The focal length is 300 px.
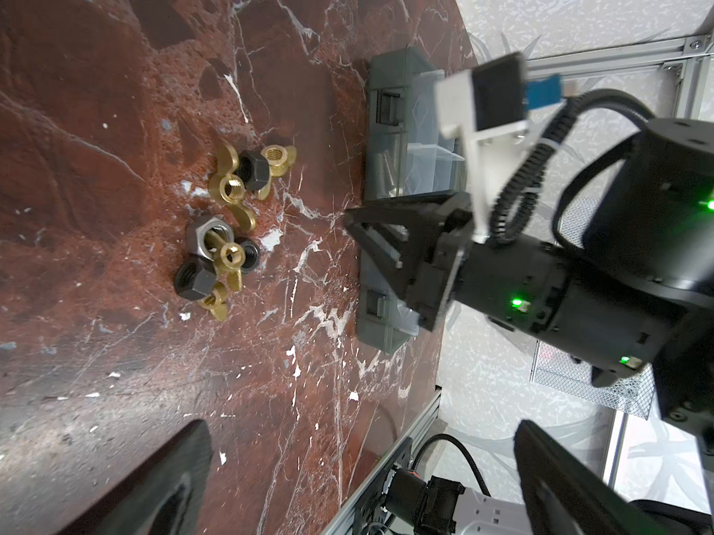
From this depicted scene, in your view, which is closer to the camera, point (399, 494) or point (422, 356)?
point (399, 494)

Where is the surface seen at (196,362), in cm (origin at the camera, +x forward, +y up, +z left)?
(19.7, -5.8, 10.4)

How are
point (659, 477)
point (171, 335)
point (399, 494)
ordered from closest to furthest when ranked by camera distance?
point (171, 335), point (399, 494), point (659, 477)

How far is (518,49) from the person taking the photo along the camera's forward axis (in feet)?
2.02

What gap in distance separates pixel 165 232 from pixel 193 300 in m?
0.04

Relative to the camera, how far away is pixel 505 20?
0.54 m

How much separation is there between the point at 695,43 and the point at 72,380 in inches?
35.48

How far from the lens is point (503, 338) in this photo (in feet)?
2.31

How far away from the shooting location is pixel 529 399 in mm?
681

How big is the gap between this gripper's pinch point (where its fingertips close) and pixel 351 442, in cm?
35.0

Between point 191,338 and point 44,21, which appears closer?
point 44,21

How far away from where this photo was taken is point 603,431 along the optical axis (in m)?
0.61

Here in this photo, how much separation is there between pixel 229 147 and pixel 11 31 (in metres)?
0.08

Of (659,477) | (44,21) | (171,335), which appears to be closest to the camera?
(44,21)

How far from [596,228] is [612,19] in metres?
0.62

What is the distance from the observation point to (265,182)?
196mm

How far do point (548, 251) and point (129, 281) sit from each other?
236 millimetres

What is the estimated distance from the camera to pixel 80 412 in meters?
0.15

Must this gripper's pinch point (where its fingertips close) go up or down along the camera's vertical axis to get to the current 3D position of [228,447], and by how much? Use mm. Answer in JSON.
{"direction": "down", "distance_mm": 78}

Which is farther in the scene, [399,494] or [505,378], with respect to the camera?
[505,378]

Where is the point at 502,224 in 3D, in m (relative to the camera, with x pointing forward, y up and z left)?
(0.174, 0.024, -0.085)

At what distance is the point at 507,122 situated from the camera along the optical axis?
0.16 meters

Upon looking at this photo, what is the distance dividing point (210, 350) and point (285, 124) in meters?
0.16

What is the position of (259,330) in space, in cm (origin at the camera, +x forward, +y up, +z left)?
(23.7, -4.6, 7.6)

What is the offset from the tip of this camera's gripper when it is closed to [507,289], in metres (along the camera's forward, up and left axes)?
(0.085, 0.038, -0.089)

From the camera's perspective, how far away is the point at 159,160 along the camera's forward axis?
16.1 cm

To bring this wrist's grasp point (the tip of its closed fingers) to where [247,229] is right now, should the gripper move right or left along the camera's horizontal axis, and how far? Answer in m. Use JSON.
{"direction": "left", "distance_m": 0.072}
